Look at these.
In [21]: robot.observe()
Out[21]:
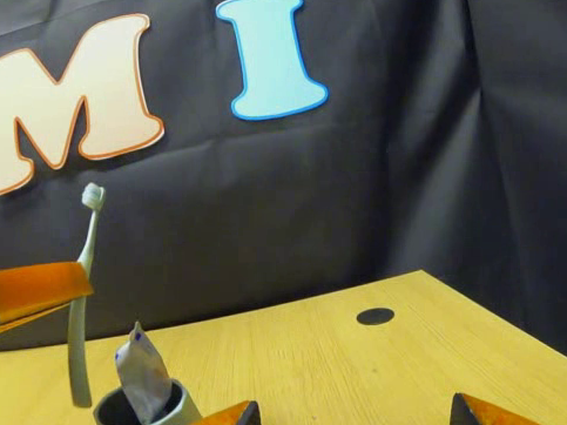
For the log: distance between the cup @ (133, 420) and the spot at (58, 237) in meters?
0.465
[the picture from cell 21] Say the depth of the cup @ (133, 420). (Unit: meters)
0.231
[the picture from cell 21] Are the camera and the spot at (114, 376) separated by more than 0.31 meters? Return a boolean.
True
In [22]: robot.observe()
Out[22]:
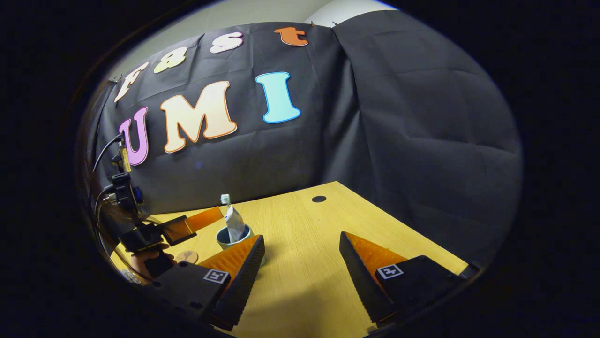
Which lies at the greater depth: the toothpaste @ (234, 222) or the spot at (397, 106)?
spot at (397, 106)
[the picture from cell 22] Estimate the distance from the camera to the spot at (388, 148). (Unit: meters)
0.587
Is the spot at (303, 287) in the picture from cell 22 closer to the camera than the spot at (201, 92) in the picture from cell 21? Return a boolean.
True
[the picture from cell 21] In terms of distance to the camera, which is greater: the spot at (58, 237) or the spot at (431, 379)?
spot at (58, 237)
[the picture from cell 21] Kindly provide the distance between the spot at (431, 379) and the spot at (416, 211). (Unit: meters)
0.418
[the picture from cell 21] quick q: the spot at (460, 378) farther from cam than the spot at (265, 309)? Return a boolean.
False
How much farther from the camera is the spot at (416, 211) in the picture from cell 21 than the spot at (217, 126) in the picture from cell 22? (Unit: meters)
0.111
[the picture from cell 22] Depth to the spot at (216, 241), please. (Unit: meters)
0.337
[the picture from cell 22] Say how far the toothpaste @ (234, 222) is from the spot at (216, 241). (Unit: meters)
0.199
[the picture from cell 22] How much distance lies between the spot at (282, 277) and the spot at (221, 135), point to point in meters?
0.610
